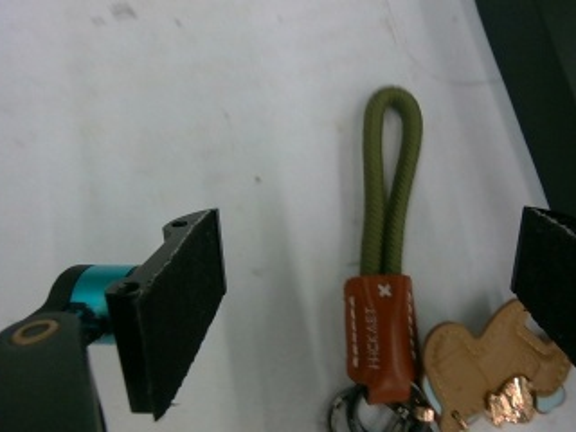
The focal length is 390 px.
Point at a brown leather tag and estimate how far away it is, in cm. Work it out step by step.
Location: (382, 330)
Edges: (378, 275), (384, 401)
Apparent span = sqrt((384 - 378)^2 + (401 - 275)^2) = 126 px
Physical span: about 3.8 cm
Distance = focal length * physical span / apparent span = 390 * 3.8 / 126 = 11.8 cm
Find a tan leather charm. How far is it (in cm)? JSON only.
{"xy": [468, 364], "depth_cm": 12.3}
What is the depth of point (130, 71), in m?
0.14
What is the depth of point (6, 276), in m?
0.13
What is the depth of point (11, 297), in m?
0.13
